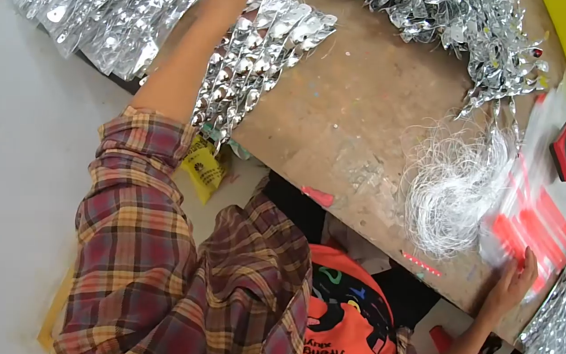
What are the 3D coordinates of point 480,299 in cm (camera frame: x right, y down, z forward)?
(35.6, 22.6, 36.2)

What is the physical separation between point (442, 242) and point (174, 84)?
0.442 meters

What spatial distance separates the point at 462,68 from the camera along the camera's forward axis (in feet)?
1.318

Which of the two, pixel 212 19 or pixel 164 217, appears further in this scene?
pixel 212 19

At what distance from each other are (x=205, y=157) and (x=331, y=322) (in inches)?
32.90

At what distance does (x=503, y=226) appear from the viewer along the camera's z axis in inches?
13.92

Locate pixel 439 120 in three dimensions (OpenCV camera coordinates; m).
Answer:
(0.263, -0.086, 0.398)

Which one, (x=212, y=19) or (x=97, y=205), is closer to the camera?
(x=97, y=205)

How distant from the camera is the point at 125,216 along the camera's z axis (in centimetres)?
19.4

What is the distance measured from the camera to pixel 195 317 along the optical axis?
6.42 inches

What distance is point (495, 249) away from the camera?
36.0 centimetres

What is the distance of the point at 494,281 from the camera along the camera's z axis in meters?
0.362

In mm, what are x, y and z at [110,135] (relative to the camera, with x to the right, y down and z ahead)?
(-172, -39, 235)

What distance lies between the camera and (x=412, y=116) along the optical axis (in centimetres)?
40.2

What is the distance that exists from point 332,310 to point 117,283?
0.764 feet

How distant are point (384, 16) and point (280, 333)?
506mm

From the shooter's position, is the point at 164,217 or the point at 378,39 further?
the point at 378,39

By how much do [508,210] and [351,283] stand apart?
30.5 cm

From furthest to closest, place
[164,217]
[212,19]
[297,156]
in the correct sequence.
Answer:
[297,156] → [212,19] → [164,217]

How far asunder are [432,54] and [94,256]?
1.809 feet

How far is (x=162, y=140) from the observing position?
25.8 cm

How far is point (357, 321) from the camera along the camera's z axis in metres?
0.287

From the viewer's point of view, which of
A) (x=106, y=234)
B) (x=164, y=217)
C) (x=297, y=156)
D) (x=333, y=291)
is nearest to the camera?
(x=106, y=234)
